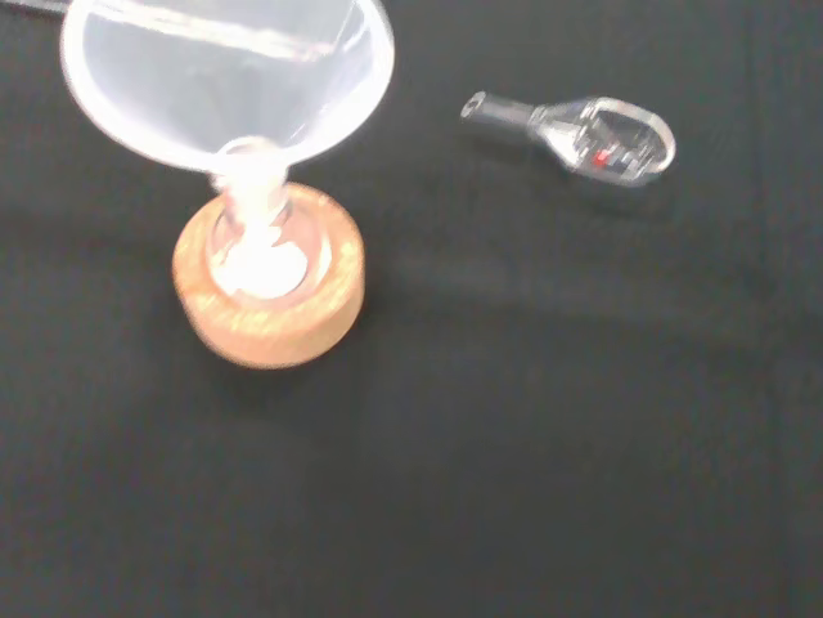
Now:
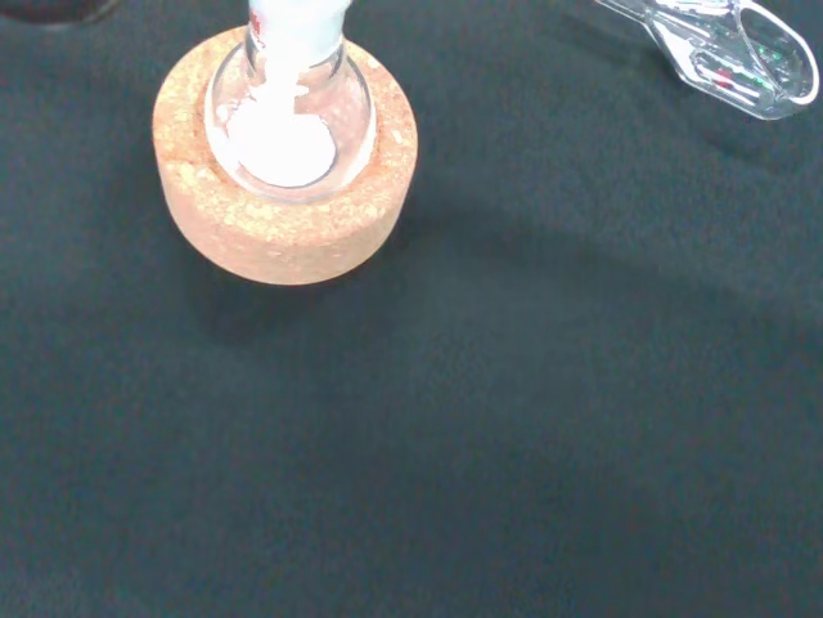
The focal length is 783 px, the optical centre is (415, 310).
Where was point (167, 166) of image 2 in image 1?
[188, 298]
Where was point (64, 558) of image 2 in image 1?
[151, 581]
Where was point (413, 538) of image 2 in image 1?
[398, 536]
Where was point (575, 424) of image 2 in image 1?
[512, 436]
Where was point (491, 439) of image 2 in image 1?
[449, 456]
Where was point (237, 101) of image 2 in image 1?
[227, 247]
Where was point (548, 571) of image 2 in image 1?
[502, 546]
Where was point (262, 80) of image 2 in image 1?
[243, 230]
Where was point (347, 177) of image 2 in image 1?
[314, 284]
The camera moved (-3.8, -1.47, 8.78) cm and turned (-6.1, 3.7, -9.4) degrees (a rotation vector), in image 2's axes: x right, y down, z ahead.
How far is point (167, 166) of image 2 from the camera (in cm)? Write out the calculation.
Same point in image 1: (188, 298)
Lens distortion: small
Corrected for the turn = (188, 298) rotated by (6.1, -3.7, 9.4) degrees = (142, 171)
Parallax in x = 142 - 167 = -25 px
Pixels from centre = 142 - 415 = -273 px
Depth = (focal length · move right - pixels from centre · move ahead) / parallax = (783 · (-3.8) - (-273) · 8.78) / (-25) = (-2975.4 - (-2396.94)) / (-25) = -578.46 / (-25) = 23.1 cm
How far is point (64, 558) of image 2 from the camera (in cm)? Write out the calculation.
Same point in image 1: (151, 581)
Lens distortion: small
Corrected for the turn = (151, 581) rotated by (6.1, -3.7, 9.4) degrees = (67, 446)
Parallax in y = 446 - 558 = -112 px
Pixels from centre = 446 - 310 = 136 px
Depth = (focal length · move down - pixels from centre · move ahead) / parallax = (783 · (-1.47) - 136 · 8.78) / (-112) = (-1151.01 - 1194.08) / (-112) = -2345.09 / (-112) = 20.9 cm
